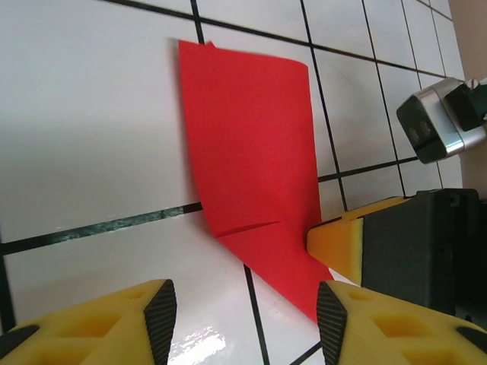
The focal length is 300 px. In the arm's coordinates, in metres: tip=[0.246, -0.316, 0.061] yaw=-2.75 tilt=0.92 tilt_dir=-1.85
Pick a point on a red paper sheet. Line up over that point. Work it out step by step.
Red paper sheet: pixel (247, 104)
Going straight down, the gripper lands at: (170, 279)
Error right in the picture ≈ 0.042 m
Error up in the picture ≈ 0.095 m
Picture right, in the arm's axes = (cos(yaw), sin(yaw)) = (cos(-2.75), sin(-2.75)) = (-0.924, -0.382)
Picture up, in the arm's axes = (-sin(yaw), cos(yaw)) = (0.382, -0.924)
Move = error right * picture right + error up * picture up = 0.042 * (-0.924, -0.382) + 0.095 * (0.382, -0.924) = (-0.003, -0.104) m
Goal = tip + move = (0.246, -0.316) + (-0.003, -0.104) = (0.243, -0.420) m
Length of the move = sqrt((-0.003)^2 + (-0.104)^2) = 0.104 m
Lined up before the move (within 0.02 m)? 0.104 >= 0.02, so no
